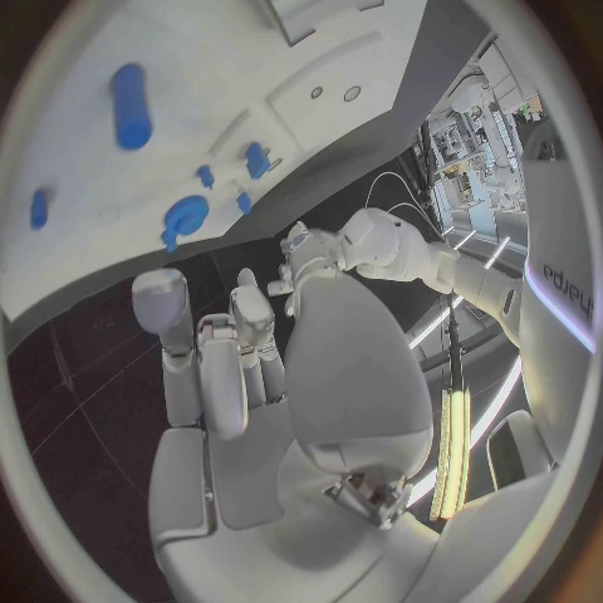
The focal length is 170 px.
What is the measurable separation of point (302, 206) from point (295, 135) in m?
0.40

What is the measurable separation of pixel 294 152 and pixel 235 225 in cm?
20.4

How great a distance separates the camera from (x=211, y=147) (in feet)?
0.40

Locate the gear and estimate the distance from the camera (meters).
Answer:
(186,217), 0.171 meters

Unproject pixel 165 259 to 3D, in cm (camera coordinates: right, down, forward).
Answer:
(-24.5, -6.3, 25.9)

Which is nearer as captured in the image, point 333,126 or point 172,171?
point 172,171

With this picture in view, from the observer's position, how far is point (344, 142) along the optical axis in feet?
0.81

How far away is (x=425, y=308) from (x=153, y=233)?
5.400 ft

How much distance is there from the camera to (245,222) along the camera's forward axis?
0.38m

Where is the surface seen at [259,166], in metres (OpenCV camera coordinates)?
(-0.036, -0.107, 0.146)

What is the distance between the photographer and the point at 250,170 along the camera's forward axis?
0.494 ft

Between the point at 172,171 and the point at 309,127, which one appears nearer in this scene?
the point at 172,171

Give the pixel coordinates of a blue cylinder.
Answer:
(131, 106)

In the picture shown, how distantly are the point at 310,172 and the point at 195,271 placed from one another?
28.49 inches

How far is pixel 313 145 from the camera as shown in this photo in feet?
0.67

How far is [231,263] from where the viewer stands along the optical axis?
922 millimetres

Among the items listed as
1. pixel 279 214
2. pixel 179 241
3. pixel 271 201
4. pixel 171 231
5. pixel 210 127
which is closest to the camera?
pixel 210 127

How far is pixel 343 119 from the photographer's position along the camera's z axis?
6.76 inches

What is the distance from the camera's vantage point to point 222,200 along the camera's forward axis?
224mm
